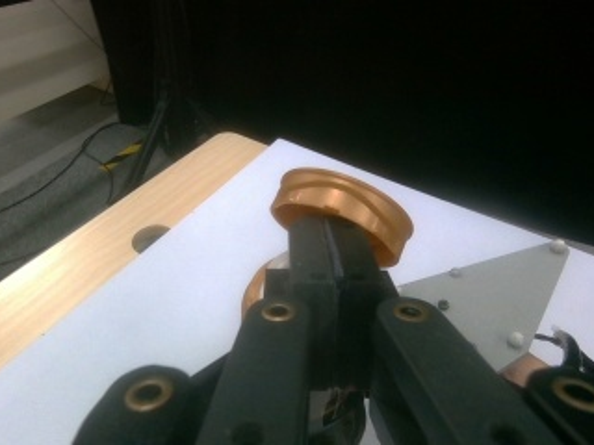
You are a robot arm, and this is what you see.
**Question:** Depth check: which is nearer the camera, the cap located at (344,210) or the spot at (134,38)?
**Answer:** the cap located at (344,210)

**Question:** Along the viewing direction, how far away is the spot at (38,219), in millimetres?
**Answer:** 1337 mm

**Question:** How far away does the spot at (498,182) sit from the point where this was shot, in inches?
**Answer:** 34.6 in

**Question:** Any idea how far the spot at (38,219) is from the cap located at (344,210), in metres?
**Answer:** 1.502 m

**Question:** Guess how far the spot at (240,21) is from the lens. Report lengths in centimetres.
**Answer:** 104.3 cm

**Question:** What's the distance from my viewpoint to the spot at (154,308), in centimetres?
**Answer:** 37.5 cm

